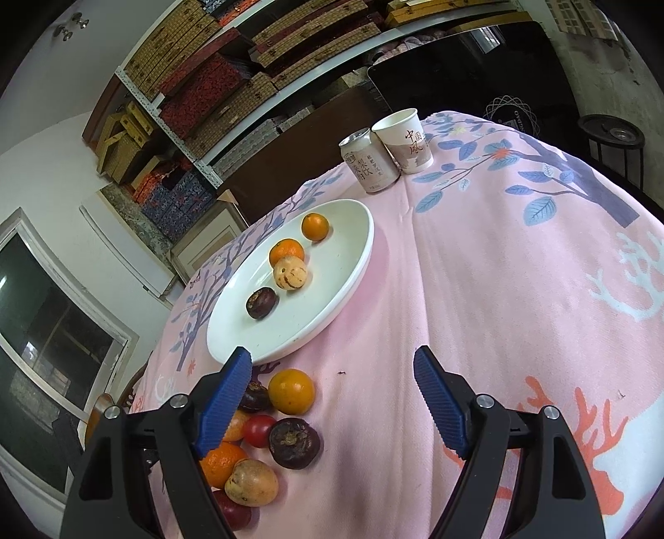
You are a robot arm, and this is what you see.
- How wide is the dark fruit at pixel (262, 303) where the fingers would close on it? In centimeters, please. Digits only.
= 4.3
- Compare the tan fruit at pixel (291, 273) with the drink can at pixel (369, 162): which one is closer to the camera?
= tan fruit
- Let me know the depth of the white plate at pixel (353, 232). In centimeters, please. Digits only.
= 30.6
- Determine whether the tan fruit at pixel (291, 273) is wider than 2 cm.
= Yes
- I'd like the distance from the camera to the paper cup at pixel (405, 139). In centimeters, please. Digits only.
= 29.7
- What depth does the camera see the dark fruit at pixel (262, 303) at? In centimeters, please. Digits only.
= 29.6
